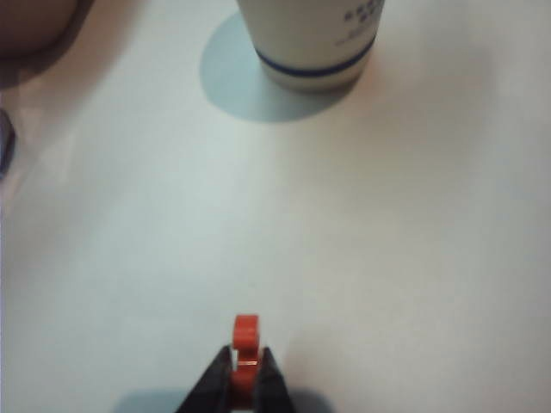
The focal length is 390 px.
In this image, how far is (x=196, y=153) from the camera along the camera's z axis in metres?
0.17

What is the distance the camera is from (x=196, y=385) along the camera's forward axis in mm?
81

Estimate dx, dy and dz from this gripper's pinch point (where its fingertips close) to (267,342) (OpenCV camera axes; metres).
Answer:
(0.004, 0.007, 0.037)

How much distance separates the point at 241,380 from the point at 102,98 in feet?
0.49

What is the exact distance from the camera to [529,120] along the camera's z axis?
0.503 feet

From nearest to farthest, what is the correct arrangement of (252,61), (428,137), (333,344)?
(333,344), (428,137), (252,61)

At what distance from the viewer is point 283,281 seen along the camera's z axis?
0.457 ft

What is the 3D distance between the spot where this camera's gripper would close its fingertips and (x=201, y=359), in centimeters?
4.4

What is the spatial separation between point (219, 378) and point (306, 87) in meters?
0.12

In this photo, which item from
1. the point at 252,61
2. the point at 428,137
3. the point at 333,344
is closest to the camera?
the point at 333,344

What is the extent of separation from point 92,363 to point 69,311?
0.02m

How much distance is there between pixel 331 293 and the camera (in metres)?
0.14

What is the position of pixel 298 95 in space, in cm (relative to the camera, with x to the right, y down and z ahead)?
(0.7, -4.9, 17.1)

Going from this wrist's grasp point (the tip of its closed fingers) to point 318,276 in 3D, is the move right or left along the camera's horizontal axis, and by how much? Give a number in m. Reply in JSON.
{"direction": "right", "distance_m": 0.022}

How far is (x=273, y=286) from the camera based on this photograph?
0.457 ft

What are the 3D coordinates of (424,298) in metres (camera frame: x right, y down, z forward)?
(0.048, 0.030, 0.132)

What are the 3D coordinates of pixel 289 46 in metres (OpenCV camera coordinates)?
(0.003, -0.059, 0.145)

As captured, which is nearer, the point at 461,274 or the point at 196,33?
the point at 461,274

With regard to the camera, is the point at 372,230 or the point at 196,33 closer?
the point at 372,230

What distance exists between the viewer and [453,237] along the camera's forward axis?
139 millimetres

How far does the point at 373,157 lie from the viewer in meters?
0.15

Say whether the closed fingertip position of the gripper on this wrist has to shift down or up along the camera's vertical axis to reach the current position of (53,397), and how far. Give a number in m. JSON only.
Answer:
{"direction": "down", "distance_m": 0.027}

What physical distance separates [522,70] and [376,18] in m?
0.07

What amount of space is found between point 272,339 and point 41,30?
182mm

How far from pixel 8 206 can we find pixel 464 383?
186 mm

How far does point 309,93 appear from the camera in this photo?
17.1 centimetres
